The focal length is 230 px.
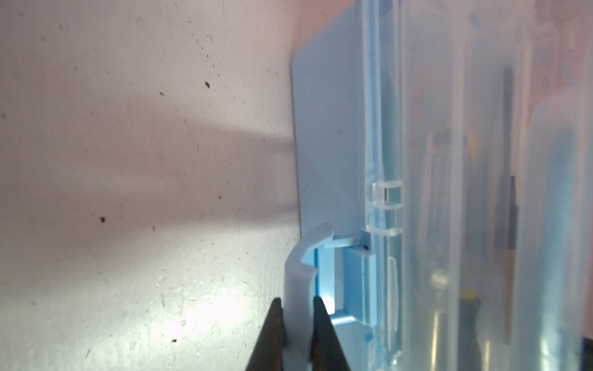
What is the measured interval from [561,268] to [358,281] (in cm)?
6.6

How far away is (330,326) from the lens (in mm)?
78

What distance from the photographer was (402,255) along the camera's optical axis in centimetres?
10.1

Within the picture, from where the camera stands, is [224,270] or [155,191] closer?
[155,191]

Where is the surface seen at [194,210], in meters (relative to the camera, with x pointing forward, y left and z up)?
(0.129, 0.056, -0.013)

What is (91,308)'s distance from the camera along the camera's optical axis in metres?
0.11

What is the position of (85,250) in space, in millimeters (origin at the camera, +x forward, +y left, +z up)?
(105, 95, -27)

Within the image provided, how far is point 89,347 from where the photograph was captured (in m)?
0.11

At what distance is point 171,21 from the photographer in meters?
0.11

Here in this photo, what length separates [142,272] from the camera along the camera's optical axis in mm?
118

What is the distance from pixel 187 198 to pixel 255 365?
0.09 m

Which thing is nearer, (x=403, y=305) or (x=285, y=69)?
(x=403, y=305)

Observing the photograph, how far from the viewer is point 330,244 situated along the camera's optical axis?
4.54 inches

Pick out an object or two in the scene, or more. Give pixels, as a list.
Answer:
- pale blue latch (301, 264)

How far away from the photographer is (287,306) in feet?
0.28

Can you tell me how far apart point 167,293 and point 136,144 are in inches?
2.91

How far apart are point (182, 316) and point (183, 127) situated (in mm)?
97

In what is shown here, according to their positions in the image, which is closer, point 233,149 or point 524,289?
point 524,289
